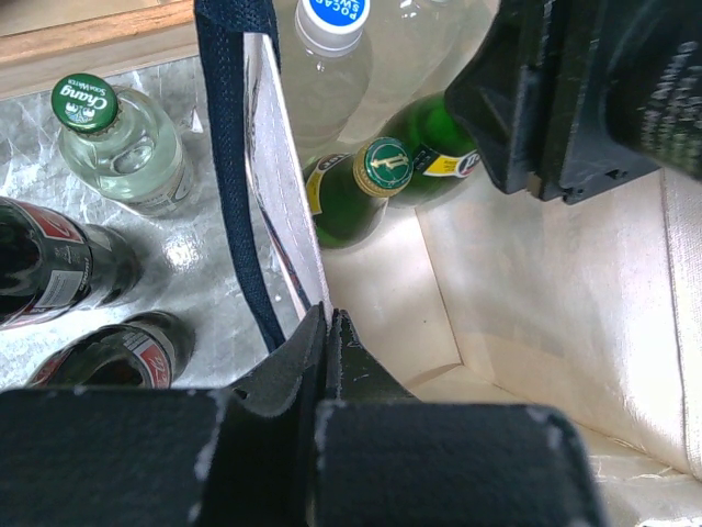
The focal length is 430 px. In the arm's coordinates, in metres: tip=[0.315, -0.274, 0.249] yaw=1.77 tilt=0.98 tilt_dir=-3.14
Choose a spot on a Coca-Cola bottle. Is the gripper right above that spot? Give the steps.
Coca-Cola bottle: pixel (59, 264)
Spot straight below the gripper: (271, 303)
Error right in the image ~ -0.111 m
Error up in the image ~ 0.020 m
Image right, in the arm's axes = (cos(yaw), sin(yaw)) = (cos(1.77), sin(1.77)) = (-0.198, 0.980)
Image up, in the arm's axes = (-sin(yaw), cos(yaw)) = (-0.980, -0.198)
Move = error right * image right + error up * image up = -0.111 * (-0.198, 0.980) + 0.020 * (-0.980, -0.198) = (0.002, -0.113) m
New position = tip + move = (0.315, -0.274) + (0.002, -0.113) = (0.317, -0.387) m
Length of the move = sqrt(0.002**2 + (-0.113)**2) = 0.113 m
Lined up (within 0.02 m)? 0.113 >= 0.02, so no
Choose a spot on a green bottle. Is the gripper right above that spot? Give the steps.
Green bottle: pixel (444, 154)
Spot straight below the gripper: (271, 303)
Error right in the image ~ 0.087 m
Error up in the image ~ 0.093 m
Image right, in the arm's axes = (cos(yaw), sin(yaw)) = (cos(1.77), sin(1.77)) = (-0.198, 0.980)
Image up, in the arm's axes = (-sin(yaw), cos(yaw)) = (-0.980, -0.198)
Move = error right * image right + error up * image up = 0.087 * (-0.198, 0.980) + 0.093 * (-0.980, -0.198) = (-0.108, 0.067) m
New position = tip + move = (0.315, -0.274) + (-0.108, 0.067) = (0.207, -0.207) m
Length of the move = sqrt((-0.108)**2 + 0.067**2) = 0.127 m
Lined up (within 0.02 m)? 0.127 >= 0.02, so no
